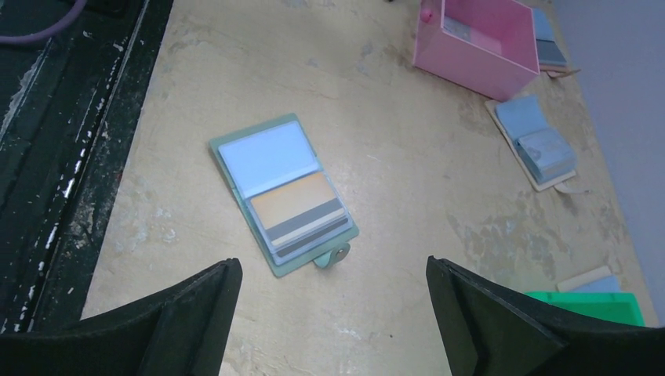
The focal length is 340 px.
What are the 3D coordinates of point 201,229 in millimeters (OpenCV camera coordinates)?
(-133, 36, 329)

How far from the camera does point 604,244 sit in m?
0.50

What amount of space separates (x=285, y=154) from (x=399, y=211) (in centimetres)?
15.0

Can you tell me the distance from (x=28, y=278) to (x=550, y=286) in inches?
21.88

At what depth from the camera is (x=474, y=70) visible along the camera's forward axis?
1.626 ft

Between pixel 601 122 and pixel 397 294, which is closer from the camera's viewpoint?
pixel 397 294

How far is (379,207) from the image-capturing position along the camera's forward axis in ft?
1.32

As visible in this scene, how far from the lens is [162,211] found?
0.33 m

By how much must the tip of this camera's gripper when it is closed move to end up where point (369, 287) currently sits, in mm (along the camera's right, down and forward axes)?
(35, 65, 214)

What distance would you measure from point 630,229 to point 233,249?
0.60m

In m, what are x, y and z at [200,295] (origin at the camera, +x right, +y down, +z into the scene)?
(-0.042, 0.032, 0.104)

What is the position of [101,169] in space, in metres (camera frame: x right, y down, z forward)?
(-0.226, -0.021, 0.322)

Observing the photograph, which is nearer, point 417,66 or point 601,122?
point 417,66

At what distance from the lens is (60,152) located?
0.31m

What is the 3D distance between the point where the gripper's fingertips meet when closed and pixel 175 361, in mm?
72

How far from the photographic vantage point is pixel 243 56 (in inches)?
16.58

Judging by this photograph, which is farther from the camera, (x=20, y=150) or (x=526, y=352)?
(x=20, y=150)

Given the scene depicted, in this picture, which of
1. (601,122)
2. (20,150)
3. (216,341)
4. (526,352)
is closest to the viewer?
(526,352)

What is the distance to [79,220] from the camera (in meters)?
0.30

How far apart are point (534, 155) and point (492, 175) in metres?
0.08

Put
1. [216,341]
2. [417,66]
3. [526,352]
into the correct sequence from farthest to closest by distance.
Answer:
[417,66] → [216,341] → [526,352]

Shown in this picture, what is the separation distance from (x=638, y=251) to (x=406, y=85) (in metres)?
0.44

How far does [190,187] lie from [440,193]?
0.30 m

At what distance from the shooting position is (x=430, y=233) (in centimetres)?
41.1

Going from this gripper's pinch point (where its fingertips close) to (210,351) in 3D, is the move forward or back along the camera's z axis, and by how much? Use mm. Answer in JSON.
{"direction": "back", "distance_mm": 35}

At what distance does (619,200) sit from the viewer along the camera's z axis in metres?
0.55

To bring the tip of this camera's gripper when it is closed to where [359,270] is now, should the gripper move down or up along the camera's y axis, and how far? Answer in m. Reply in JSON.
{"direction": "down", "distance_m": 0.048}
